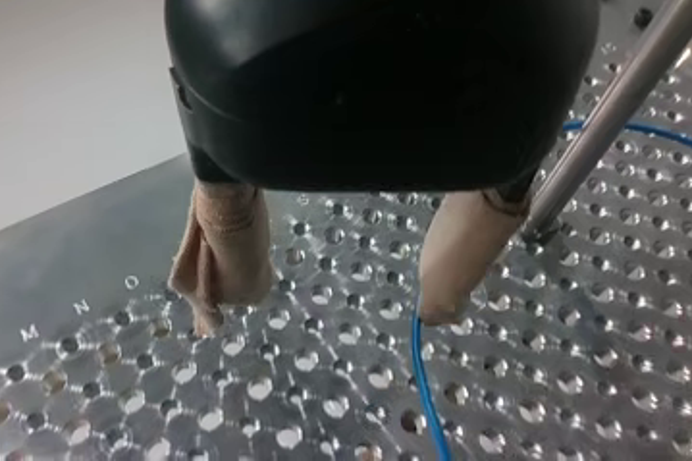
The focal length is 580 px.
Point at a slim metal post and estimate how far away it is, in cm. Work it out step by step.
Location: (608, 108)
Edge pixels: (600, 101), (628, 121)
Apparent size = √((628 − 600)² + (121 − 101)²) = 34 px
Real size ≈ 1.1 cm
Distance from the camera = focal length × real size / apparent size = 580 × 1.1 / 34 = 18.8 cm
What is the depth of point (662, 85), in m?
0.313
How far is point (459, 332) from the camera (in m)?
0.233
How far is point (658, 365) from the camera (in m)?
0.230
